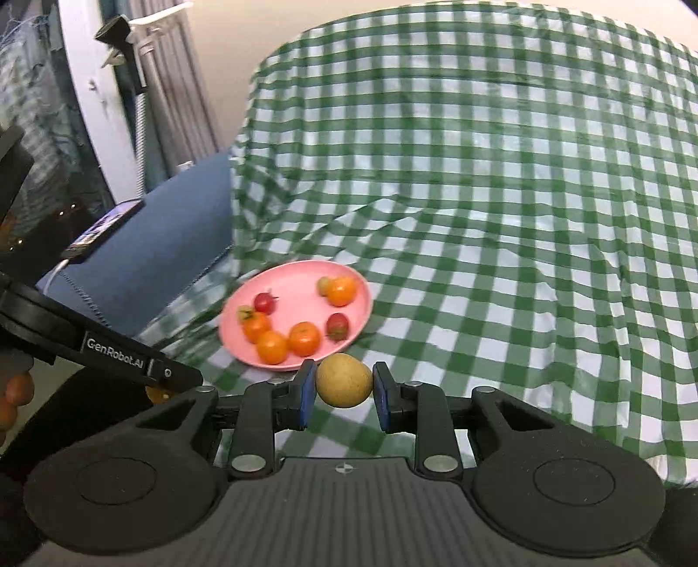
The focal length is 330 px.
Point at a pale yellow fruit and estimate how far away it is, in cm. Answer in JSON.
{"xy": [344, 380], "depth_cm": 13.0}
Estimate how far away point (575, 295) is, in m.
0.37
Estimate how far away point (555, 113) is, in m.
0.47
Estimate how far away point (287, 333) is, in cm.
40.2
